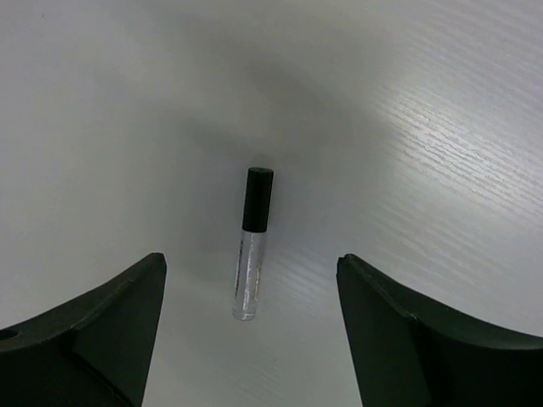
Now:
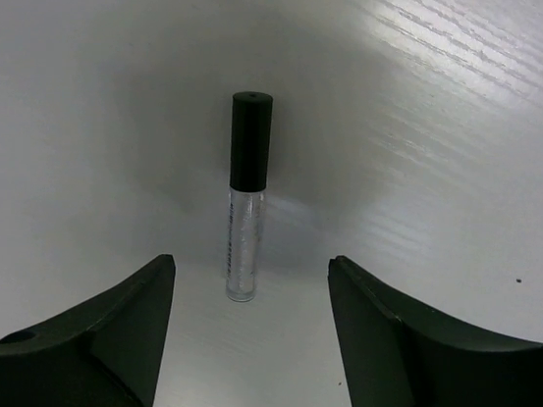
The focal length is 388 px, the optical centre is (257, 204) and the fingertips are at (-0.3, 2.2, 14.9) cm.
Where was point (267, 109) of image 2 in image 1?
[269, 176]
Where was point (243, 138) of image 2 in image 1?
[252, 195]
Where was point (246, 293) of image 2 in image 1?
[249, 313]
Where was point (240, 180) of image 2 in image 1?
[249, 223]
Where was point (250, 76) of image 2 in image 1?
[262, 158]
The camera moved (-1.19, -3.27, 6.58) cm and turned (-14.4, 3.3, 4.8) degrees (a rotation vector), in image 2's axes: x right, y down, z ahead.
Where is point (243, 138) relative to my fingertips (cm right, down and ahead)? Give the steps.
In image 1: (252, 195)
Lens distortion: small
Corrected for the turn = (252, 195) rotated by (14.4, -3.3, -4.8) degrees = (224, 96)
Shift in y = 96 - 138 = -42 px
Pixels from centre = 96 - 204 = -108 px
Depth = (focal length * move down - pixels from centre * move ahead) / shift = (388 * (-3.27) - (-108) * 6.58) / (-42) = (-1268.76 - (-710.64)) / (-42) = -558.12 / (-42) = 13.3 cm
Right of the camera = (x - centre x) * depth / focal length = (243 - 257) * 13.3 / 388 = -0.5 cm
Down from the camera = (y - centre y) * depth / focal length = (138 - 204) * 13.3 / 388 = -2.3 cm
Offset = (right, down, depth) - fingertips = (-0.5, -2.3, 13.3) - (-0.3, 2.2, 14.9) = (-0.2, -4.5, -1.6) cm
Is that point where the fingertips would close? no
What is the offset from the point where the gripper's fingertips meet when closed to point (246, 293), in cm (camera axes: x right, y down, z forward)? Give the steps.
In image 1: (249, 313)
Lens distortion: small
Corrected for the turn = (249, 313) rotated by (14.4, -3.3, -4.8) degrees = (232, 214)
Shift in y = 214 - 293 = -79 px
Pixels from centre = 214 - 204 = 10 px
Depth = (focal length * move down - pixels from centre * move ahead) / shift = (388 * (-3.27) - 10 * 6.58) / (-79) = (-1268.76 - 65.8) / (-79) = -1334.56 / (-79) = 16.9 cm
Right of the camera = (x - centre x) * depth / focal length = (246 - 257) * 16.9 / 388 = -0.5 cm
Down from the camera = (y - centre y) * depth / focal length = (293 - 204) * 16.9 / 388 = 3.9 cm
Offset = (right, down, depth) - fingertips = (-0.5, 3.9, 16.9) - (-0.3, 2.2, 14.9) = (-0.2, 1.7, 2.0) cm
Is that point where the fingertips would close? no
